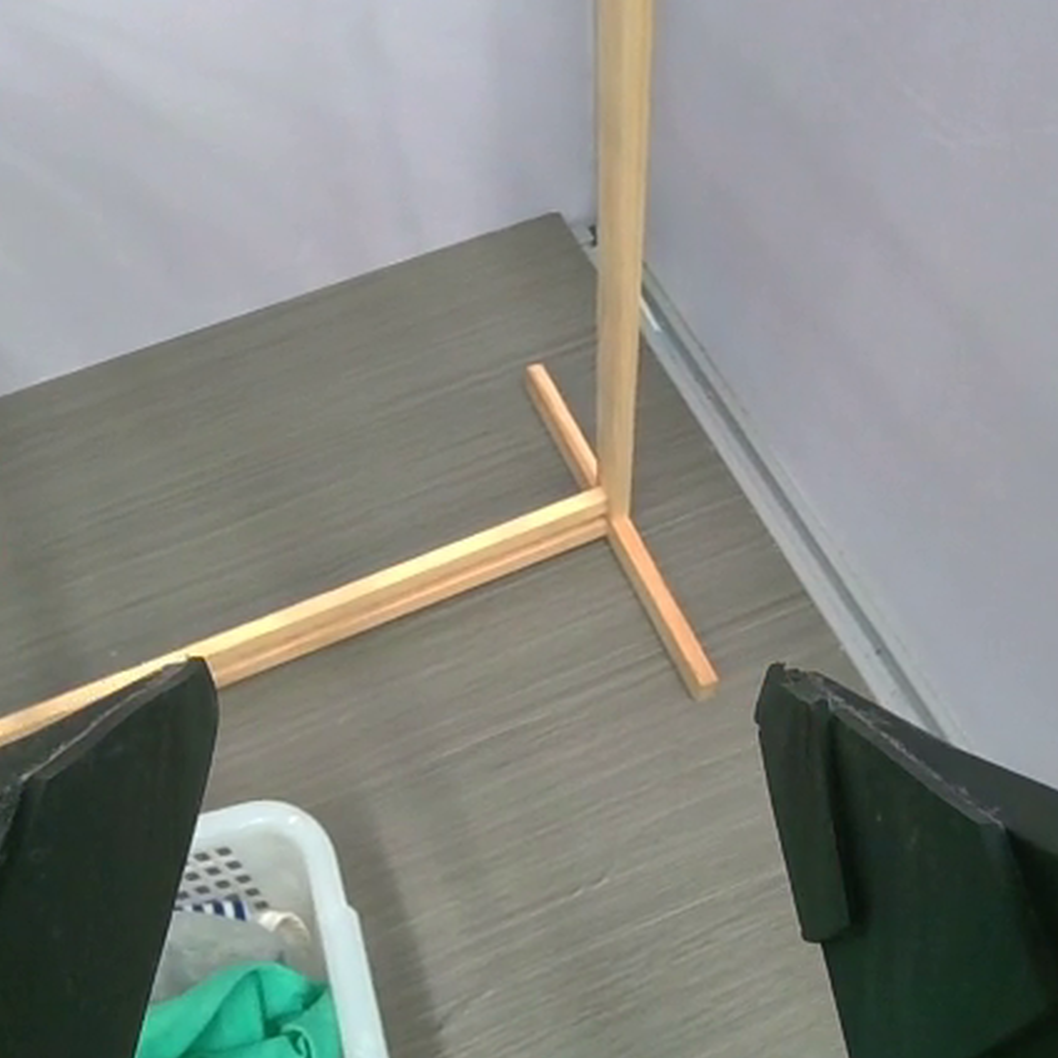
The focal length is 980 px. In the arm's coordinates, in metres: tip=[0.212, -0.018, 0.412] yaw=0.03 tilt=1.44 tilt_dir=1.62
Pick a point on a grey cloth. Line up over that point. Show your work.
Grey cloth: at (205, 944)
Going straight down, the gripper lands at: (585, 1041)
Gap right in the image ≈ -0.164 m
Gap up in the image ≈ 0.028 m
Image right, in the arm's axes = (cos(yaw), sin(yaw)) = (cos(0.03), sin(0.03)) = (1.000, 0.030)
Image up, in the arm's axes = (-sin(yaw), cos(yaw)) = (-0.030, 1.000)
Move = gap right × image right + gap up × image up = -0.164 × (1.000, 0.030) + 0.028 × (-0.030, 1.000) = (-0.165, 0.023) m
New position = tip + move = (0.212, -0.018) + (-0.165, 0.023) = (0.047, 0.005) m
Length of the move = √((-0.165)² + 0.023²) = 0.167 m
Lined up already (within 0.02 m)? 0.167 ≥ 0.02, so no
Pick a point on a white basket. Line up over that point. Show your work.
White basket: at (265, 854)
Going straight down, the gripper lands at: (585, 1041)
Gap right in the image ≈ -0.144 m
Gap up in the image ≈ 0.069 m
Image right, in the arm's axes = (cos(yaw), sin(yaw)) = (cos(0.03), sin(0.03)) = (1.000, 0.030)
Image up, in the arm's axes = (-sin(yaw), cos(yaw)) = (-0.030, 1.000)
Move = gap right × image right + gap up × image up = -0.144 × (1.000, 0.030) + 0.069 × (-0.030, 1.000) = (-0.146, 0.065) m
New position = tip + move = (0.212, -0.018) + (-0.146, 0.065) = (0.066, 0.047) m
Length of the move = √((-0.146)² + 0.065²) = 0.160 m
Lined up already (within 0.02 m)? 0.160 ≥ 0.02, so no
